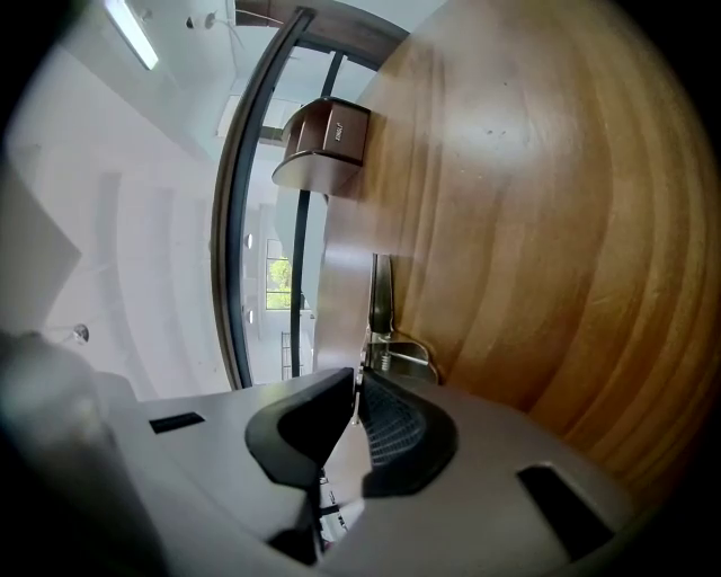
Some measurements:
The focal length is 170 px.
Quick check: how far is the spot at 356,215 from the box near 327,132? -> Roughly 4.9 in in a straight line.
camera to the blade near 384,296 distance pls -> The depth is 5.6 in.
Is the box near 327,132 less than 20 in out from the lens? True or false? -> True
Could you estimate how far the spot at 493,342 is from the camera? -> 2.6 in, roughly.
Kindly provide the distance between the spot at 425,225 and the blade near 384,296. -> Looks like 2.6 in.
